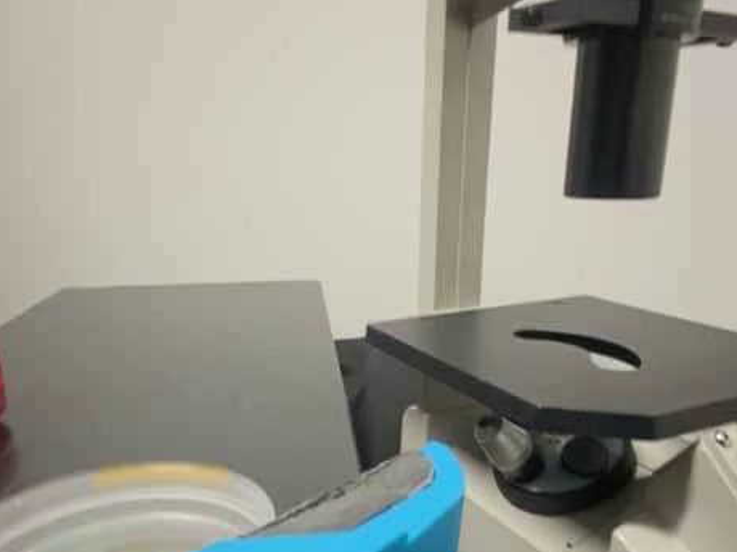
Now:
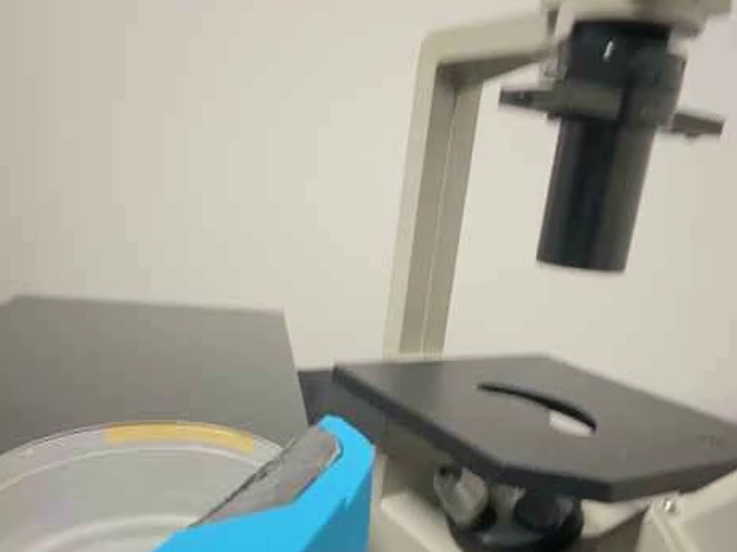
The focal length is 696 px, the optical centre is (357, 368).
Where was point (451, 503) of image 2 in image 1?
[495, 454]
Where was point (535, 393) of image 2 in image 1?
[575, 335]
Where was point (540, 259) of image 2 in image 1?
[567, 193]
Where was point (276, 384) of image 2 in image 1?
[315, 358]
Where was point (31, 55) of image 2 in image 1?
[52, 49]
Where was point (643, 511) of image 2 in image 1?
[693, 444]
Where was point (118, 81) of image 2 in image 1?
[138, 65]
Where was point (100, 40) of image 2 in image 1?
[117, 26]
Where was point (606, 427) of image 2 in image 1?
[651, 363]
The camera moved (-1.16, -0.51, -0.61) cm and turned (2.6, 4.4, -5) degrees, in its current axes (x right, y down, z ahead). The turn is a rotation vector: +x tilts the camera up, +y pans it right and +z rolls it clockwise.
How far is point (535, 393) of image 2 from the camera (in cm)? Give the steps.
Same point in image 1: (575, 335)
Lens distortion: small
Without the rotation = (575, 335) rotated by (-2.6, -4.4, 5) degrees = (518, 383)
Parallax in x = 518 - 535 = -17 px
Pixels from centre = 518 - 357 = 161 px
Depth = (focal length × move right - pixels from centre × move ahead) / parallax = (696 × (-1.16) - 161 × (-0.61)) / (-17) = (-807.36 - (-98.21)) / (-17) = -709.15 / (-17) = 41.7 cm
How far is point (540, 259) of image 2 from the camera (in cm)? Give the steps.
Same point in image 1: (567, 193)
Lens distortion: small
Without the rotation = (567, 193) rotated by (-2.6, -4.4, 5) degrees = (521, 245)
Parallax in x = 521 - 540 = -19 px
Pixels from centre = 521 - 357 = 164 px
Depth = (focal length × move right - pixels from centre × move ahead) / parallax = (696 × (-1.16) - 164 × (-0.61)) / (-19) = (-807.36 - (-100.04)) / (-19) = -707.32 / (-19) = 37.2 cm
